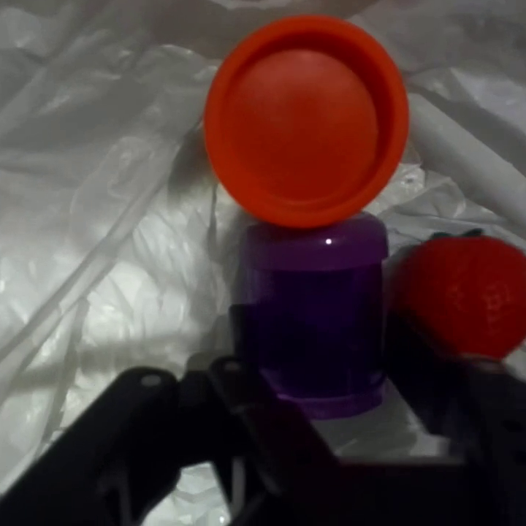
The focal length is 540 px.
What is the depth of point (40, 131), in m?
0.16
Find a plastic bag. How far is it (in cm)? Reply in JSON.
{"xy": [27, 220], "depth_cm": 16.2}
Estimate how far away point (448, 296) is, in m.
0.15
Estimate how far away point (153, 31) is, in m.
0.15
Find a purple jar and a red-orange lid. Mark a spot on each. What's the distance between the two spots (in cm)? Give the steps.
Purple jar: at (306, 315), depth ≈ 14.7 cm
Red-orange lid: at (306, 110), depth ≈ 12.8 cm
Offset across the image ≈ 5.1 cm
Depth offset = 14.7 - 12.8 = 1.9 cm
Distance = sqrt(offset across the image^2 + depth offset^2) = sqrt(5.1^2 + 1.9^2) = 5.4 cm
